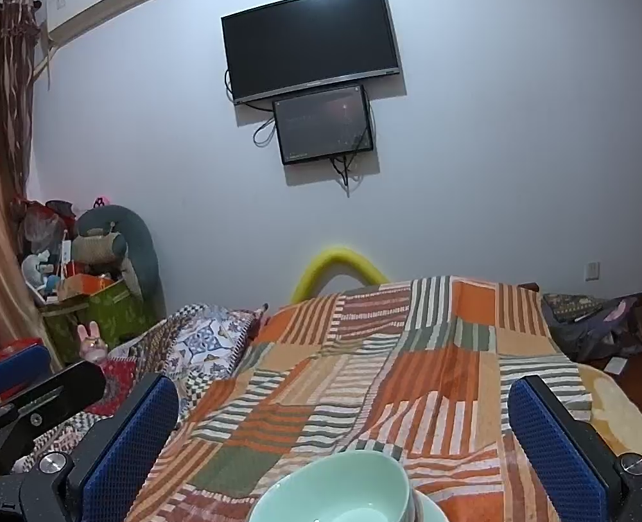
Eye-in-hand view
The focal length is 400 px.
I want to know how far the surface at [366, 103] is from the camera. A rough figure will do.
157 cm.
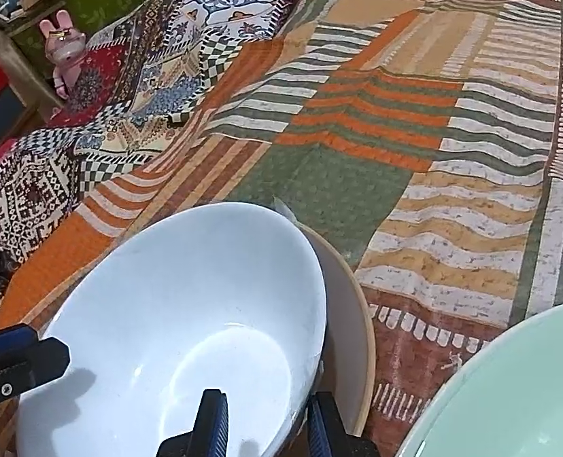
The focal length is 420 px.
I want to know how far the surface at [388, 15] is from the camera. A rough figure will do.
51 cm.
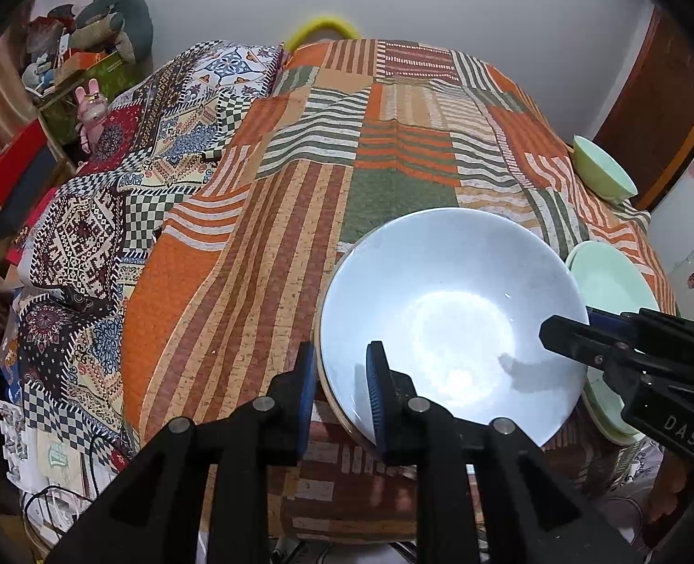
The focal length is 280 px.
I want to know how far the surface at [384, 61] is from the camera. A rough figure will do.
53 cm.
